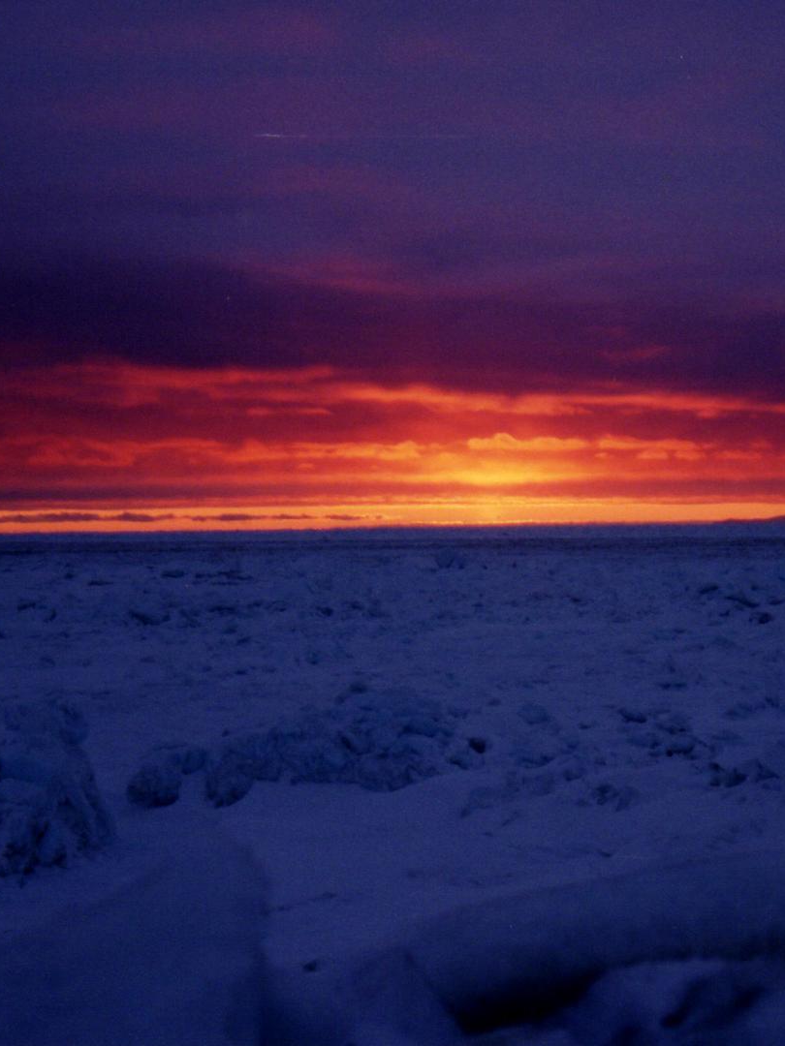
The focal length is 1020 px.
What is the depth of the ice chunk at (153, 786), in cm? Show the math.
Edge pixels: (126, 786), (181, 786)
True size ~ 23.9 cm
Size in pixels = 181 - 126 = 55 px
Depth = focal length * true size / size in pixels = 1020 * 23.9 / 55 = 443.2 cm
